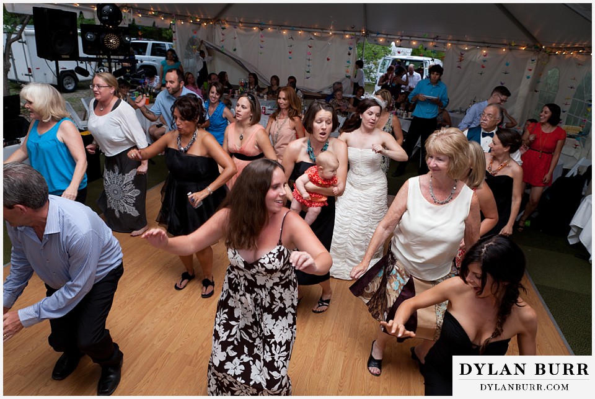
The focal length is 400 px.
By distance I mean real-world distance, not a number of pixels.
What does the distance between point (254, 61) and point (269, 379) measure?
32.8ft

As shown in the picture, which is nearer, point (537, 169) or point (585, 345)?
point (585, 345)

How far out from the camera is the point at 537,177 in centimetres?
511

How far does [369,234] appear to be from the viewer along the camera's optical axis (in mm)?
3807

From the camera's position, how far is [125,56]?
663 centimetres

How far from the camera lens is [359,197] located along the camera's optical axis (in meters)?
3.78

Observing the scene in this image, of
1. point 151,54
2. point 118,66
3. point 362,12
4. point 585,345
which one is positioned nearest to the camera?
point 585,345

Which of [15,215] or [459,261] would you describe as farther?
[459,261]

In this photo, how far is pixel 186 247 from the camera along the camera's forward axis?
197 centimetres

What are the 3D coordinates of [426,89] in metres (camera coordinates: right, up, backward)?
(2.21, 1.89, -6.81)

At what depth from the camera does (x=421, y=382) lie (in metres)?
2.61

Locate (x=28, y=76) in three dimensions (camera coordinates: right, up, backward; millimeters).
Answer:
(-5588, 2565, -8227)

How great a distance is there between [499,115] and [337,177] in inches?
77.6

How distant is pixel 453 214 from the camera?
88.8 inches

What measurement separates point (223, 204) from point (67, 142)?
182cm

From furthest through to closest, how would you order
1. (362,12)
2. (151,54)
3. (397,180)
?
1. (151,54)
2. (362,12)
3. (397,180)

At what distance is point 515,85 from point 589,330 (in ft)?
25.0

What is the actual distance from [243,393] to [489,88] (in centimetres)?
974

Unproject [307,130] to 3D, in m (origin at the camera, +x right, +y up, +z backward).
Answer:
(0.08, 0.57, -3.29)

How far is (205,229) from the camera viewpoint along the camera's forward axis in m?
1.98

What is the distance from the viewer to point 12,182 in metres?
1.64

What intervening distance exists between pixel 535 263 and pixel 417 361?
2540 millimetres

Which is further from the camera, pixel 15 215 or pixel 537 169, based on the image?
pixel 537 169
